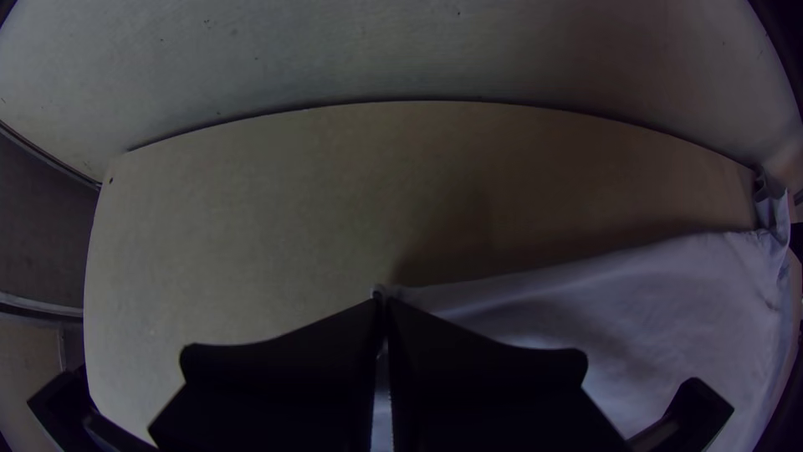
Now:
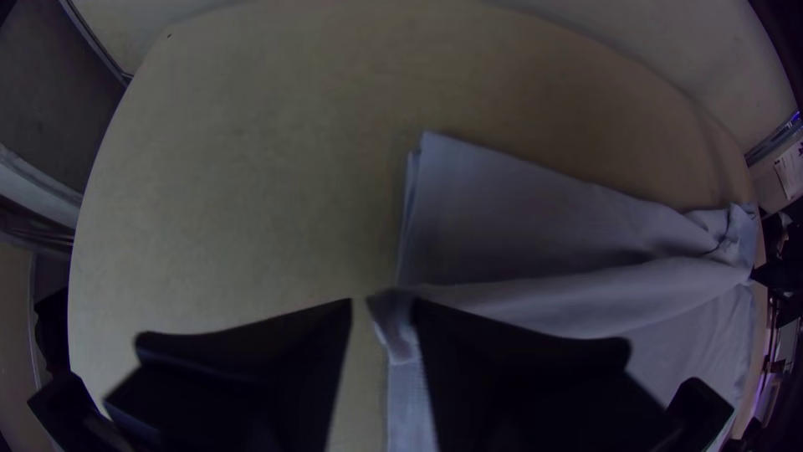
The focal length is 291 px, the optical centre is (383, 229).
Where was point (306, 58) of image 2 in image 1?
[248, 304]
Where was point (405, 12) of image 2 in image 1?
[401, 170]
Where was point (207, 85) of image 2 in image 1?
[152, 313]
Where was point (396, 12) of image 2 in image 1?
[386, 172]
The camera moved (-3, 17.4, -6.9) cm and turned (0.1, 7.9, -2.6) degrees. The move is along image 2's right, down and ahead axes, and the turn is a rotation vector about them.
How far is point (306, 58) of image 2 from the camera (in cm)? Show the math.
In image 1: (248, 304)
Lens distortion: too large to triangulate
Depth ≈ 19.7 cm
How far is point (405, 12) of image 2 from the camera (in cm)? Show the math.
In image 1: (401, 170)
Lens distortion: too large to triangulate
Depth ≈ 21.7 cm
